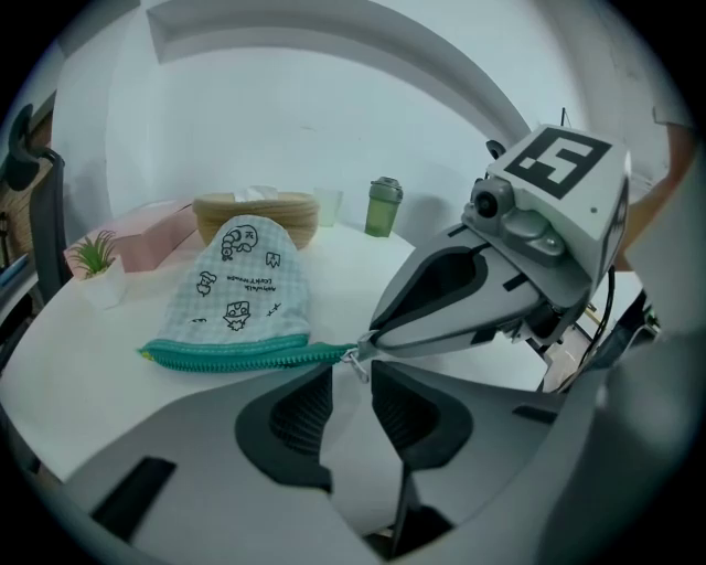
(1) Distance from camera to the spot at pixel [470, 226]: does it exceed 7 centimeters? Reply YES or NO.
Solution: YES
(2) Distance from camera to the spot at pixel [407, 230]: does it exceed 170 centimeters? Reply YES or NO.
Solution: NO
(3) Distance from camera to the spot at pixel [269, 212]: does it exceed 9 centimeters? Reply YES or NO.
Solution: YES
